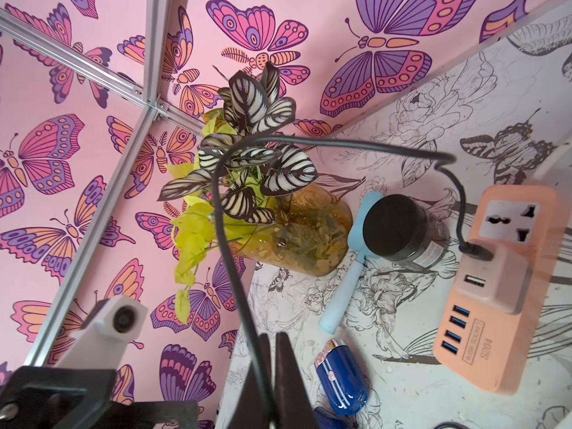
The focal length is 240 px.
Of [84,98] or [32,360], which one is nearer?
[32,360]

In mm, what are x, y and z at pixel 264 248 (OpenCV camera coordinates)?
(-33, 47, 357)

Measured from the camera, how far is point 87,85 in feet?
1.888

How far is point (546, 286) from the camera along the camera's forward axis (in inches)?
8.04

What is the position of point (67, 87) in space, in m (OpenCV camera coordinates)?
(-0.538, -0.290, 0.554)

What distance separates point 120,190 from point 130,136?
135 millimetres

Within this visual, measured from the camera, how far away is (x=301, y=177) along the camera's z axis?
25.9cm

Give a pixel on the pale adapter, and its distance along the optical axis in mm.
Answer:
(495, 278), 173 mm

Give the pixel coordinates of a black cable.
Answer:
(224,242)

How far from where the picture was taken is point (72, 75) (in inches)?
22.11

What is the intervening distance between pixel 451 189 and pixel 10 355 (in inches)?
32.55

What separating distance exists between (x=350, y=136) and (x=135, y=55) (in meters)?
0.508

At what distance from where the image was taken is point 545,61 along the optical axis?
0.857ft

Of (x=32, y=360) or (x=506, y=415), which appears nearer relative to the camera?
(x=506, y=415)

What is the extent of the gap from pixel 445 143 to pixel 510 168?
8.1 cm

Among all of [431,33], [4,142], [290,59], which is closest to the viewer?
[431,33]

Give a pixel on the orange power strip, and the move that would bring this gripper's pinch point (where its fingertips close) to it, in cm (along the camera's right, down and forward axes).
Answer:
(501, 343), offset (16.8, 4.2, 9.9)

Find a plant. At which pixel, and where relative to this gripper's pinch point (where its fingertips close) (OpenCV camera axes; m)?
(254, 163), offset (-0.027, -0.096, 0.141)

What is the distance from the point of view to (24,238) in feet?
1.608

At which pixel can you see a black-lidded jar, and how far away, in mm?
(395, 227), 271 mm

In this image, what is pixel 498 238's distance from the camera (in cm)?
21.7

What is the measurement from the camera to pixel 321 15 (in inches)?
14.48
